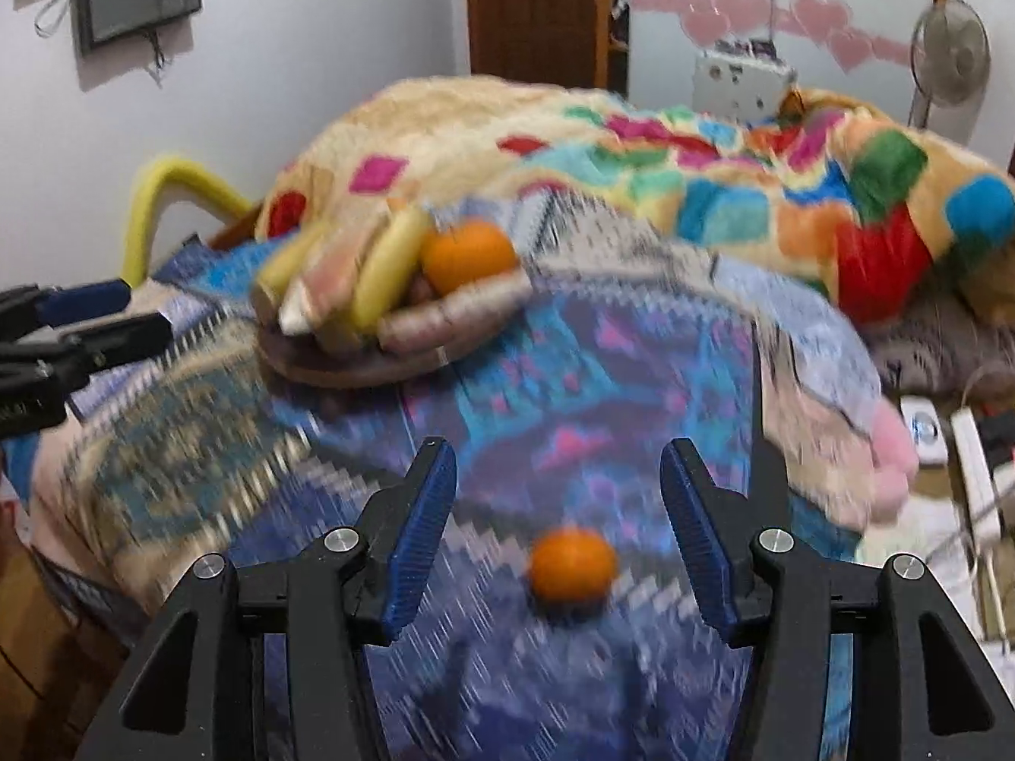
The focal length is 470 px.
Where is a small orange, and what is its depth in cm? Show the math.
Pixel: (469, 252)
Edges: (422, 270), (507, 238)
Size in the image = sqrt((507 - 422)^2 + (270 - 238)^2) = 91 px
Physical size ≈ 6.0 cm
Depth = focal length * physical size / size in the image = 470 * 6.0 / 91 = 31.0 cm
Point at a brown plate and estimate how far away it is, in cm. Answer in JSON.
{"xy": [295, 358], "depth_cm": 26.2}
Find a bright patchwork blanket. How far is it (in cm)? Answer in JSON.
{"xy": [857, 204], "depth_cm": 55.3}
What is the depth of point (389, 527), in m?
0.077
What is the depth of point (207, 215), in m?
1.147
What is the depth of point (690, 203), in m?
0.561
